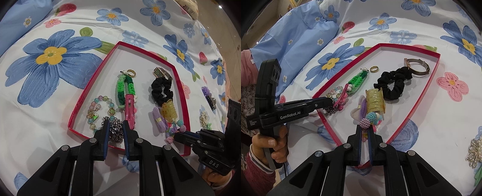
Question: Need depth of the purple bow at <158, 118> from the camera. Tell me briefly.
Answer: Close to 151 mm.

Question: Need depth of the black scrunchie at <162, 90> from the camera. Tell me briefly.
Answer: Close to 186 mm.

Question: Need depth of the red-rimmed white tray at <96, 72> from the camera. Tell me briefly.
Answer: Close to 158 mm.

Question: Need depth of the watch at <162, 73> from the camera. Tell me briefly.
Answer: Close to 226 mm.

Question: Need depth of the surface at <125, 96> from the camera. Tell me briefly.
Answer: Close to 156 mm.

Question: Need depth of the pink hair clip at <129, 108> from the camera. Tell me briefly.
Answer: Close to 145 mm.

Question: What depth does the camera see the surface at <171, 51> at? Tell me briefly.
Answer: Maybe 374 mm.

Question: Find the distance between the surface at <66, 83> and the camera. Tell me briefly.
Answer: Depth: 145 mm.

